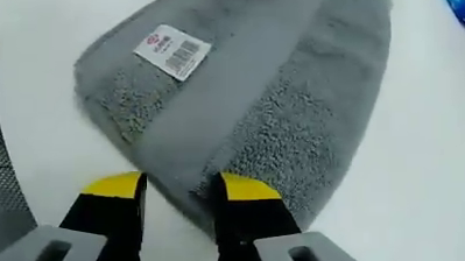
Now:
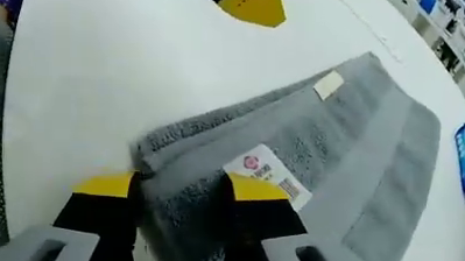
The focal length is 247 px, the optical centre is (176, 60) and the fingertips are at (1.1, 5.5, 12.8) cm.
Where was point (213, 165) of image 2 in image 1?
[124, 51]
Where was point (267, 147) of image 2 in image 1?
[166, 25]
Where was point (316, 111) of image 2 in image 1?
out of view
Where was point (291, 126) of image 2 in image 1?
[190, 4]
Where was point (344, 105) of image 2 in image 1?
out of view
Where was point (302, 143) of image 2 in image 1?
[202, 12]
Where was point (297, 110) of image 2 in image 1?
out of view
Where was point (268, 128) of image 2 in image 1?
[166, 11]
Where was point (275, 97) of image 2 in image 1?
out of view
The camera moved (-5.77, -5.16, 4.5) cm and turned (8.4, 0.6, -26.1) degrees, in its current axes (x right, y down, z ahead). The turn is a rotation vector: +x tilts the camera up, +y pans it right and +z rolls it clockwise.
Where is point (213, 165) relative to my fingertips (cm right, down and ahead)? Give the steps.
In image 1: (124, 51)
Lens distortion: small
With the camera's turn undone = (124, 51) rotated by (-8.4, -0.6, 26.1) degrees = (123, 63)
Shift in y = 63 − 165 = -102 px
Pixels from centre = 63 − 60 = 3 px
Depth = (focal length × move down − pixels from centre × move ahead) ÷ shift = (247 × (-5.16) − 3 × 4.5) ÷ (-102) = (-1274.52 − 13.5) ÷ (-102) = -1288.02 ÷ (-102) = 12.6 cm
Right of the camera ≈ 2.0 cm
Down from the camera ≈ 5.7 cm
Offset = (right, down, depth) − fingertips = (2.0, 5.7, 12.6) − (1.1, 5.5, 12.8) = (0.9, 0.2, -0.2) cm
Between the fingers? yes
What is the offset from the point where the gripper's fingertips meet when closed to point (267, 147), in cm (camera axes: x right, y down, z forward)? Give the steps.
In image 1: (166, 25)
Lens distortion: too large to triangulate
Depth ≈ 13.3 cm
Right of the camera ≈ 5.4 cm
Down from the camera ≈ 5.2 cm
Offset = (right, down, depth) − fingertips = (5.4, 5.2, 13.3) − (1.1, 5.5, 12.8) = (4.3, -0.3, 0.5) cm
Between the fingers? maybe
